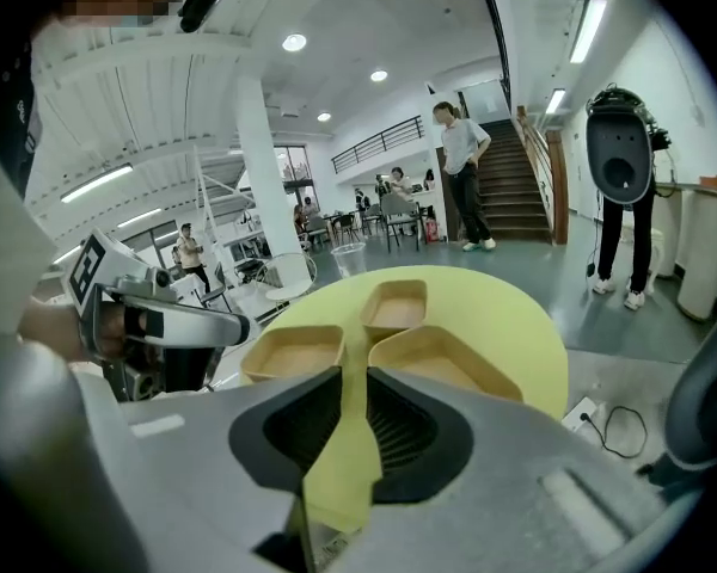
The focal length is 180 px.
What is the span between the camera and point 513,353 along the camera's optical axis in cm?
20.6

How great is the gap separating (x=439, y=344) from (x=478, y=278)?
28.2 cm

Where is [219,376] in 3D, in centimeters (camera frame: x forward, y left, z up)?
(122.1, 118.0, -78.8)

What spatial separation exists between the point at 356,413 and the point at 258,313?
1.97 metres

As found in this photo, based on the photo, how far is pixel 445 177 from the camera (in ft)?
6.56

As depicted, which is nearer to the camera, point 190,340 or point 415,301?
point 190,340

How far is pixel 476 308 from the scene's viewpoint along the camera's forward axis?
32.2cm

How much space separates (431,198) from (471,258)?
3.858 feet

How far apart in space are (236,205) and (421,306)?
2481 millimetres

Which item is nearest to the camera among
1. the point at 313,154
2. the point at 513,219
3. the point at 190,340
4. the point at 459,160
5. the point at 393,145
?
the point at 190,340

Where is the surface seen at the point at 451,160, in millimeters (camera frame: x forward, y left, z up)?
(1584, -1015, 1351)

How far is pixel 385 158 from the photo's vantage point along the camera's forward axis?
5705 millimetres

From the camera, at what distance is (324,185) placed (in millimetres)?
6782

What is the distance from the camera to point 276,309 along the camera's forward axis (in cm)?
193.8

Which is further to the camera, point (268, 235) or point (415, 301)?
point (268, 235)

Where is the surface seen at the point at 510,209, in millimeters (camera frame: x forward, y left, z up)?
(2029, -2200, 1080)

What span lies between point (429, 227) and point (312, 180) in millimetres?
6008

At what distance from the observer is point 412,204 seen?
205.0cm

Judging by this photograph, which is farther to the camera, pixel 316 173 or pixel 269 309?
pixel 316 173

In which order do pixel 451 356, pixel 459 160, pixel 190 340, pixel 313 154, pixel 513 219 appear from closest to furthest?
pixel 190 340 → pixel 451 356 → pixel 459 160 → pixel 513 219 → pixel 313 154

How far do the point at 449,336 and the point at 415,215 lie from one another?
2355 mm

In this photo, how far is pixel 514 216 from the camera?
6.317 feet

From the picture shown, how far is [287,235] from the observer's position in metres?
1.65
